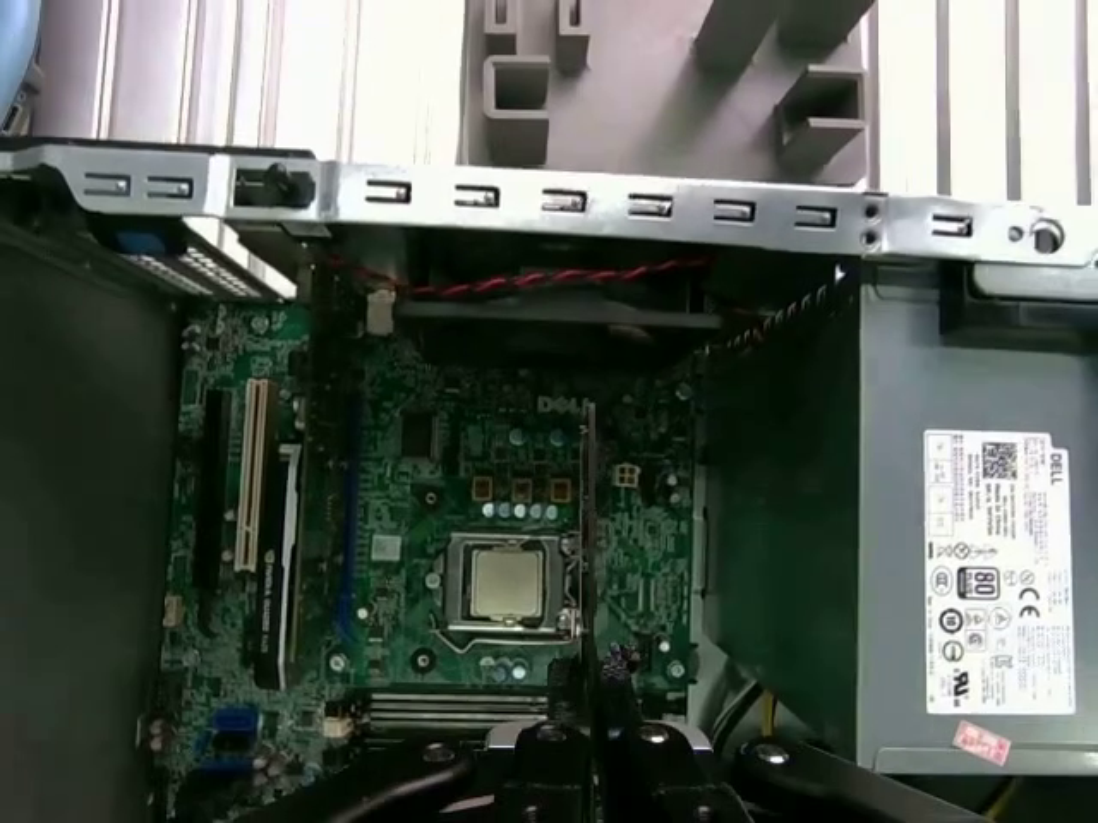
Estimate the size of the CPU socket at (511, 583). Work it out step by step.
True size ≈ 5.5 cm
Endpoints: (446, 583), (565, 583)
Size in the image = 565 - 446 = 119 px
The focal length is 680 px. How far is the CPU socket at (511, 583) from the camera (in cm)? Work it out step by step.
Distance from the camera = focal length × true size / size in the image = 680 × 5.5 / 119 = 31.4 cm
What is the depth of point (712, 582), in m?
0.321
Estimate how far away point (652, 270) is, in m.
0.183
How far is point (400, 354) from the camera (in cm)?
32.5
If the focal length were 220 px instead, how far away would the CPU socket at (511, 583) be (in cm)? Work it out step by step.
Distance from the camera = focal length × true size / size in the image = 220 × 5.5 / 119 = 10.2 cm
